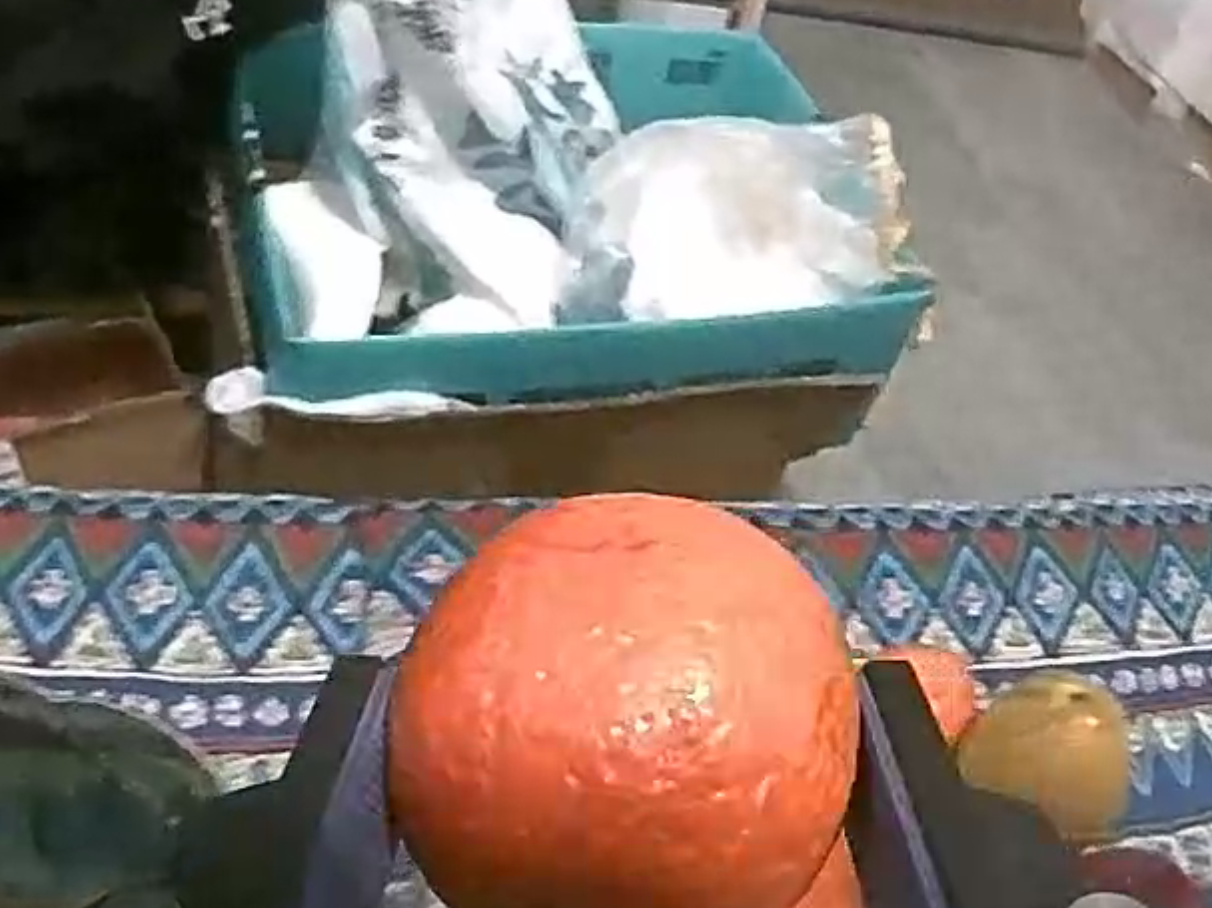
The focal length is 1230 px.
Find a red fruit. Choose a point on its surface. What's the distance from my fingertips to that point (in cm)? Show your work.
Where the fingertips would meet: at (610, 690), depth ≈ 13.1 cm
Red fruit: at (625, 695), depth ≈ 9.6 cm
Ahead = object depth - fingertip depth = 9.6 - 13.1 = -3.5 cm
Right of the fingertips ≈ 0.1 cm
Down from the fingertips ≈ -0.9 cm
Straight-line distance = sqrt(ahead^2 + right^2 + down^2) = sqrt((-3.5)^2 + 0.1^2 + (-0.9)^2) = 3.6 cm
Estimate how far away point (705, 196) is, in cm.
64.4
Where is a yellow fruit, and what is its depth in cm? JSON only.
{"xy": [1047, 739], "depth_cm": 35.2}
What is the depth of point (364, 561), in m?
0.413
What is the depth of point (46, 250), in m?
0.803
